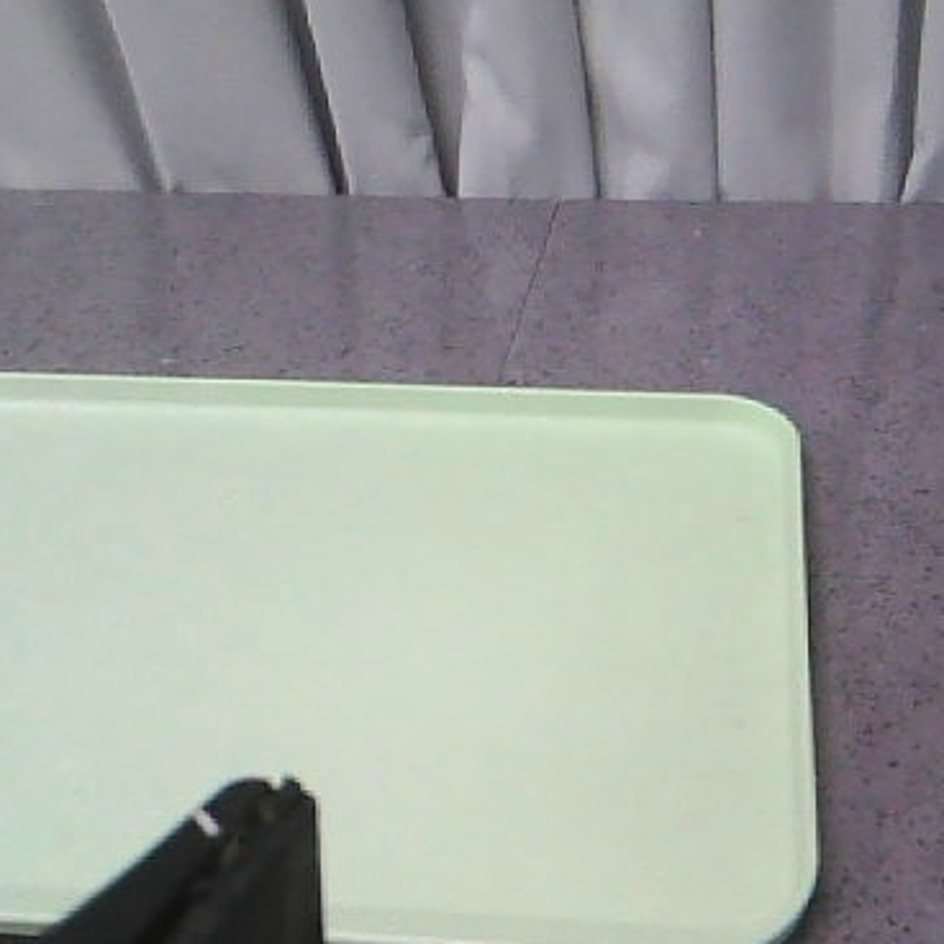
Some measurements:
forward distance from the jaw tips along the gripper's pointing direction to the tray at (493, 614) - 286 mm
lateral correction for the tray - Left
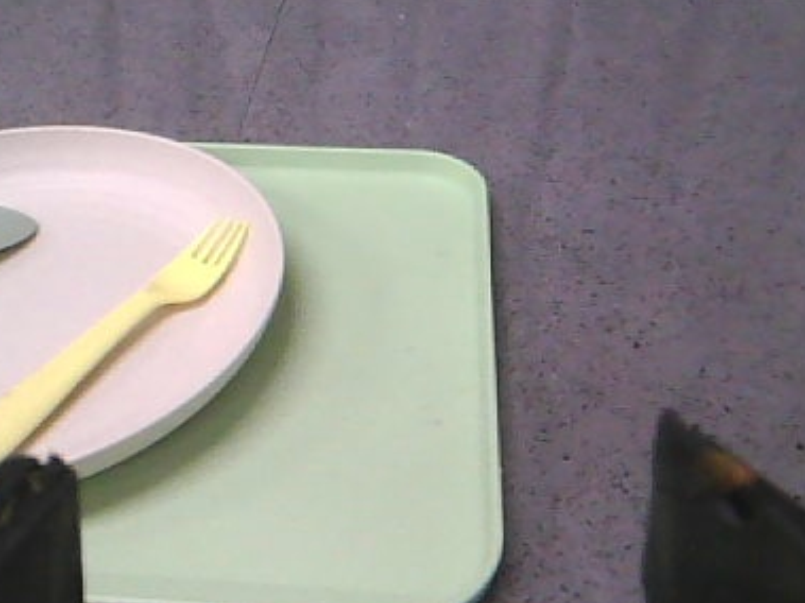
forward distance from the jaw tips along the gripper's pointing direction to the tray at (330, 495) - 203 mm
lateral correction for the pale-yellow plastic fork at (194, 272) - Left
